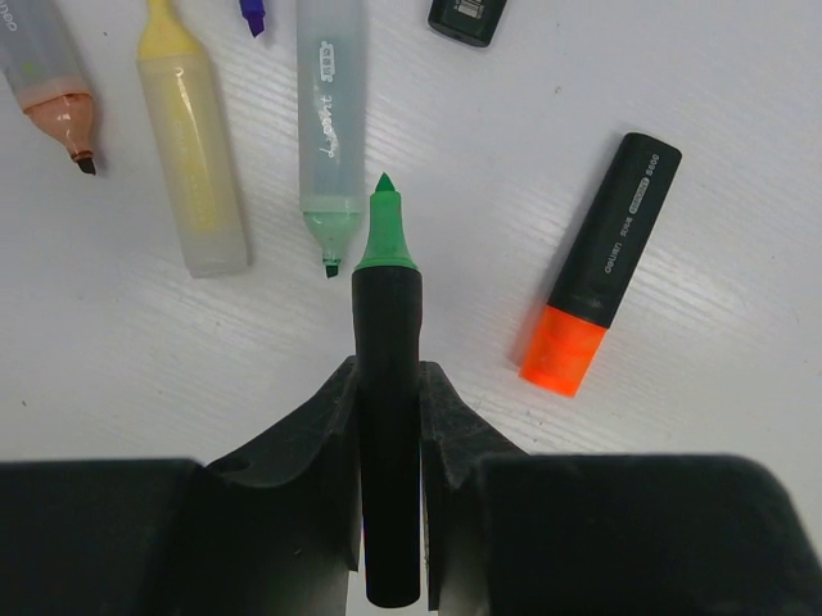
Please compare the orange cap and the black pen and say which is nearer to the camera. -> The black pen is the nearer one.
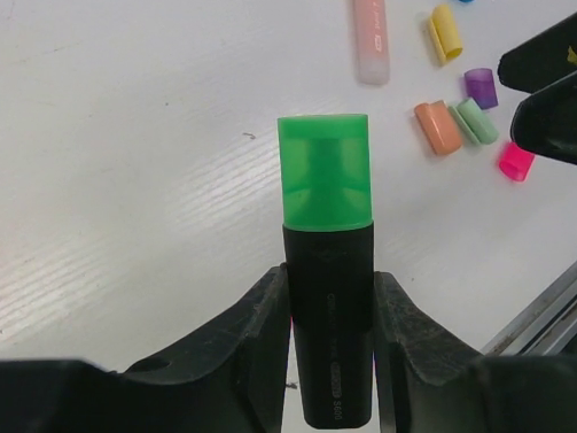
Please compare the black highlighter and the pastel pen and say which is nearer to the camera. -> The black highlighter is the nearer one.
